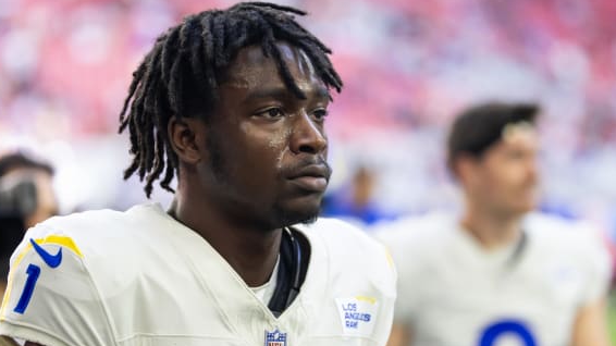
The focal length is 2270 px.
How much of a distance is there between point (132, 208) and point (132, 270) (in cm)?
38

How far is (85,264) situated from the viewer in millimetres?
3513

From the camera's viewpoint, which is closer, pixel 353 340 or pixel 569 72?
pixel 353 340

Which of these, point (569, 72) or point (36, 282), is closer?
point (36, 282)

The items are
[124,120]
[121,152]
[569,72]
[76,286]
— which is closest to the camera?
[76,286]

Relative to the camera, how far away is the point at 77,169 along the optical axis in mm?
27463

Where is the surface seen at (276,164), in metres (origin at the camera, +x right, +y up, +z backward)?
(-0.05, 0.01, -3.69)

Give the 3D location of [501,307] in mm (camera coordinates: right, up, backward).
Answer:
(618, -430, -7262)

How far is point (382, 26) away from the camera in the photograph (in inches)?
1443

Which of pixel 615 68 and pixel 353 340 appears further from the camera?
pixel 615 68

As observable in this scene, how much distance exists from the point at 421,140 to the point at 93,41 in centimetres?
643

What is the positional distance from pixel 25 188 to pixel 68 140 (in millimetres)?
22315

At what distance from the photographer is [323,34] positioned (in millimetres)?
34978

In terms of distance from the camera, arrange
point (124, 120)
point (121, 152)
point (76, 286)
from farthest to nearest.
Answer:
point (121, 152)
point (124, 120)
point (76, 286)

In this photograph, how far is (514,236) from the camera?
7.58 metres

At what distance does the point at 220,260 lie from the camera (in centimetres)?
379

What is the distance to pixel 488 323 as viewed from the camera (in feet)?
23.6

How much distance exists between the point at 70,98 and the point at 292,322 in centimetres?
2613

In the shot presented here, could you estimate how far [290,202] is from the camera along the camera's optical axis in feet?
12.1

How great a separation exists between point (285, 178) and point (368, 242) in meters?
0.70

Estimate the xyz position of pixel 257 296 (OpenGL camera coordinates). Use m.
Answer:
(-0.09, -0.21, -3.84)

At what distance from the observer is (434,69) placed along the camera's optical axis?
121 feet

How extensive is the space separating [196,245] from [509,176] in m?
3.72
